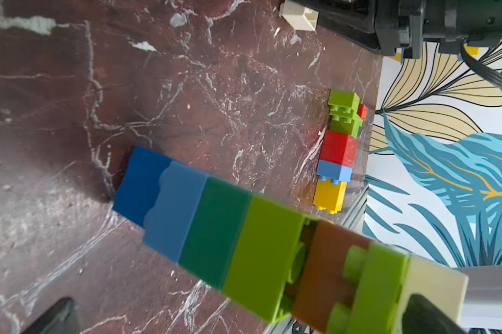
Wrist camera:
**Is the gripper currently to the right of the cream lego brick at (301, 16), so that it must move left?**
No

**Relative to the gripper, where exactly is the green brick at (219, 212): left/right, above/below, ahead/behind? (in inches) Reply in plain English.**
To land the fingertips on the green brick at (219, 212), translate the gripper 0.3 inches to the left, 0.4 inches up and 1.1 inches forward.

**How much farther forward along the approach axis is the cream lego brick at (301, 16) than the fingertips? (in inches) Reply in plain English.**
Looking down the gripper's axis, the fingertips are behind the cream lego brick at (301, 16) by 8.8 inches.

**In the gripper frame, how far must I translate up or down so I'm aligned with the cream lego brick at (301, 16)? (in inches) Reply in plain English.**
Viewed through the wrist-mounted camera, the cream lego brick at (301, 16) is displaced vertically from the gripper's boresight by 1.5 inches up.

